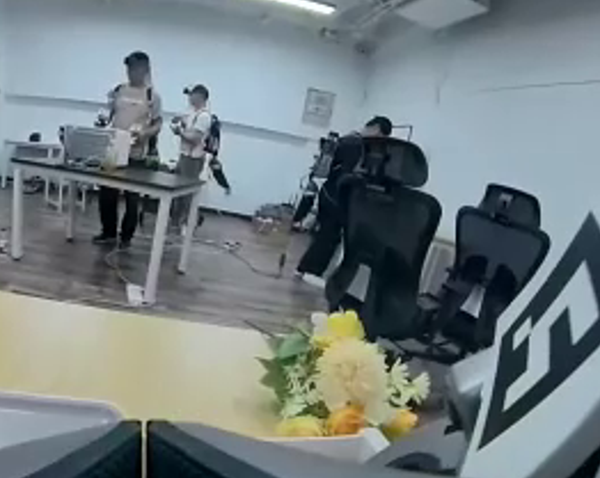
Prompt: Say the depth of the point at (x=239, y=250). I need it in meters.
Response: 3.775

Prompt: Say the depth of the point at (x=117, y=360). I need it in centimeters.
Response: 32.5

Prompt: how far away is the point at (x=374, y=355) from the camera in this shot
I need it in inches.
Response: 12.4

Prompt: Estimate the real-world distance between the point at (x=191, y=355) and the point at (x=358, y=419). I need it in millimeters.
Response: 207

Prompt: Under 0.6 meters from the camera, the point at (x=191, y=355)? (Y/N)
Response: Y

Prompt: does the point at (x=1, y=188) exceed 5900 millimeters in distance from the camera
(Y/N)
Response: N

